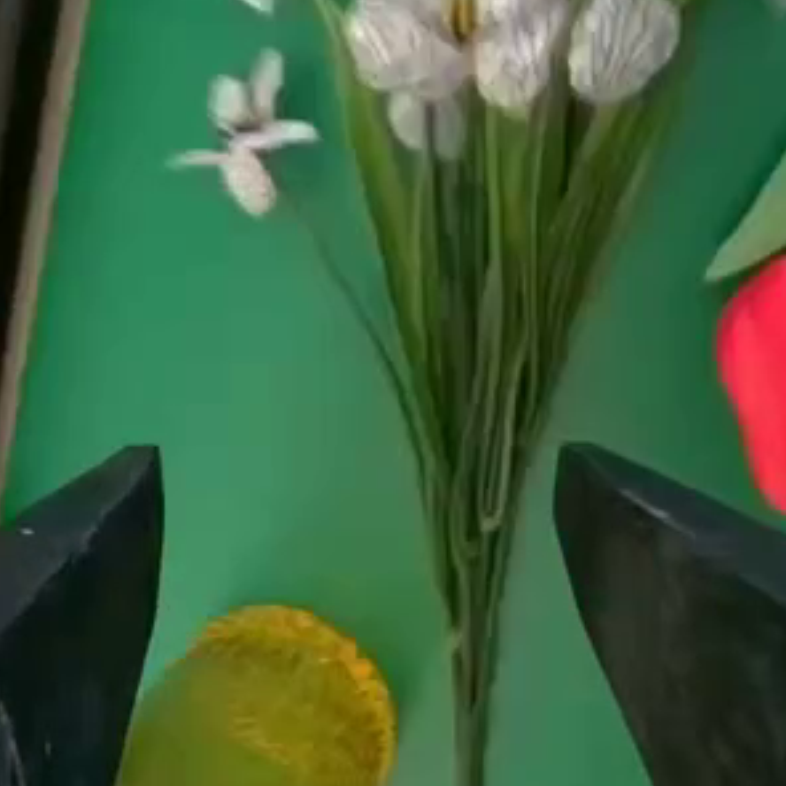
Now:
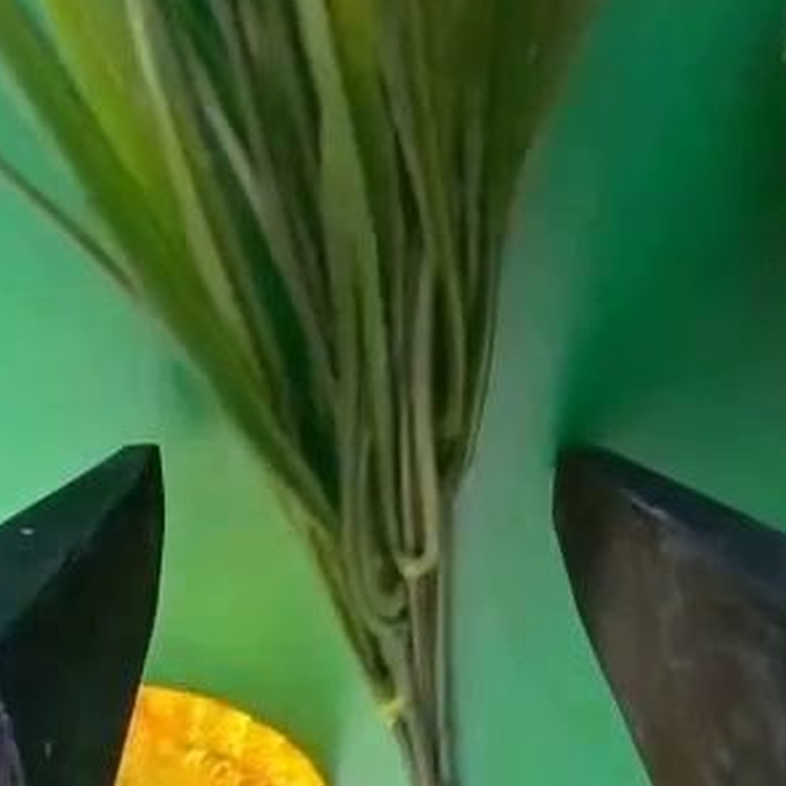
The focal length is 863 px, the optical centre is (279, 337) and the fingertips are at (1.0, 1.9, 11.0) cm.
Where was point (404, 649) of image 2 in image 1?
[471, 588]
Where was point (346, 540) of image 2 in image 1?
[452, 502]
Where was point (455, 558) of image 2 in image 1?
[514, 523]
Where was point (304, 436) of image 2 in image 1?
[444, 442]
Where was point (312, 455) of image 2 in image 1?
[447, 453]
